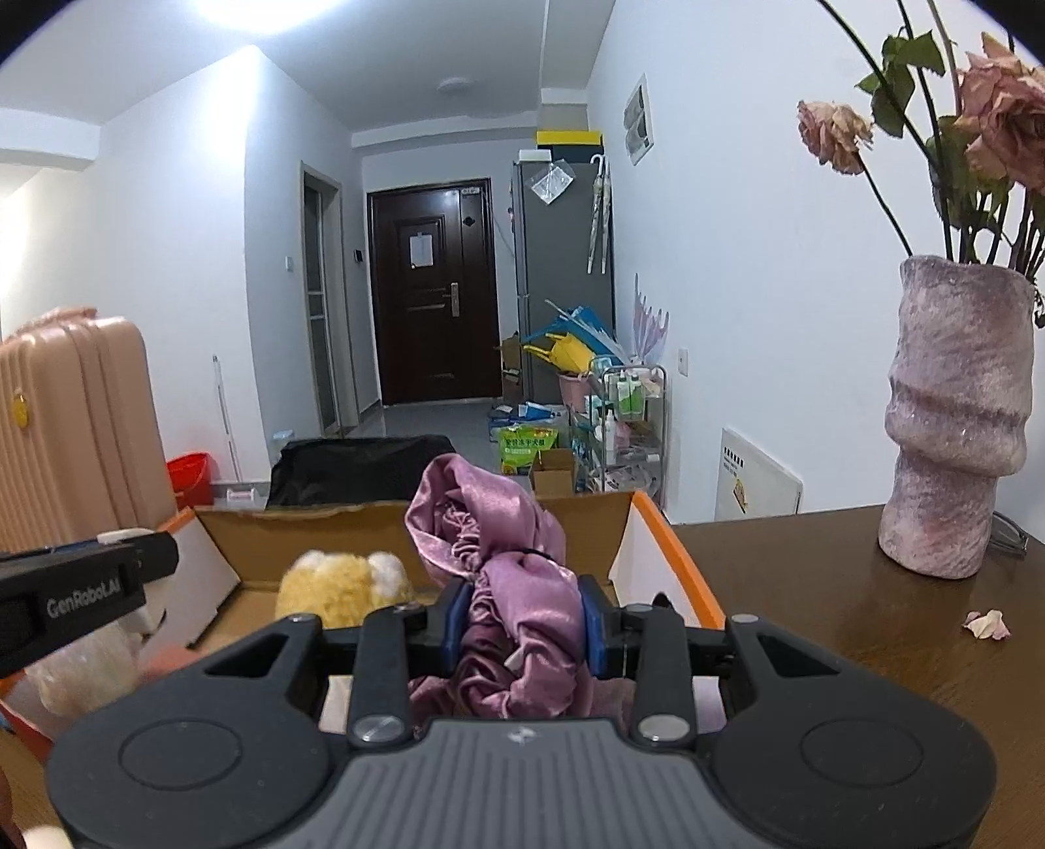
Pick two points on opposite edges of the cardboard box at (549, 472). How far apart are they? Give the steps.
Real span ≈ 18.8 cm
Endpoints: (530, 472), (575, 472)
Span in pixels = 575 - 530 = 45 px
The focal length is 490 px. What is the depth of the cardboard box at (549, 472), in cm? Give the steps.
Depth = focal length · real span / span in pixels = 490 · 18.8 / 45 = 204.7 cm
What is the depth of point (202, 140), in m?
1.809
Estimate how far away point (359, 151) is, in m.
3.624
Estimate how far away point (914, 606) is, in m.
0.253
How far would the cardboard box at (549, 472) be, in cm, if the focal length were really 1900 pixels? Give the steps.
Depth = focal length · real span / span in pixels = 1900 · 18.8 / 45 = 793.8 cm
